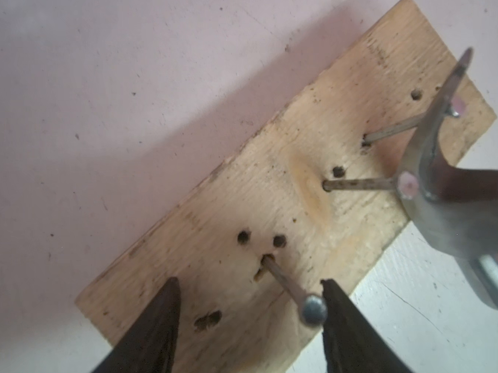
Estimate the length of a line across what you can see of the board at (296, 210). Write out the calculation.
Real size ~ 7.5 cm
Endpoints: (240, 148), (360, 280)
Size in pixels = sqrt((360 - 240)**2 + (280 - 148)**2) = 178 px
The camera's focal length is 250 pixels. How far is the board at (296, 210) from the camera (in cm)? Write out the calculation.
Distance = focal length * real size / size in pixels = 250 * 7.5 / 178 = 10.5 cm
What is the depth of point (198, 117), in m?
0.142
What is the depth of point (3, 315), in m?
0.120
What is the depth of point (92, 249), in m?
0.128
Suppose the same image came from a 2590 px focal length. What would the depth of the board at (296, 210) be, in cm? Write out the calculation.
Distance = focal length * real size / size in pixels = 2590 * 7.5 / 178 = 109.1 cm
